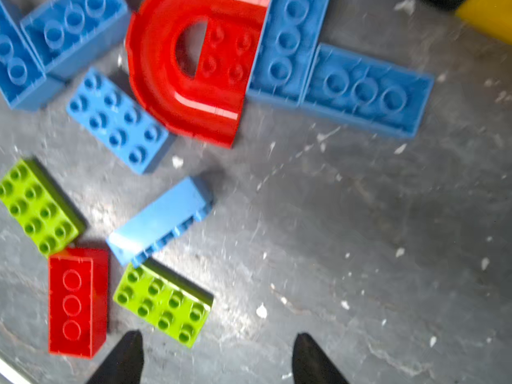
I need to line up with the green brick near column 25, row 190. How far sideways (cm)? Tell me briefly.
Looks like 13.0 cm to the left.
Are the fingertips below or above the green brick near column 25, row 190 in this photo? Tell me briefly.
In the photo, the fingertips are below the green brick near column 25, row 190.
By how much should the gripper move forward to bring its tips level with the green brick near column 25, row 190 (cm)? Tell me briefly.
Roughly 10.9 cm.
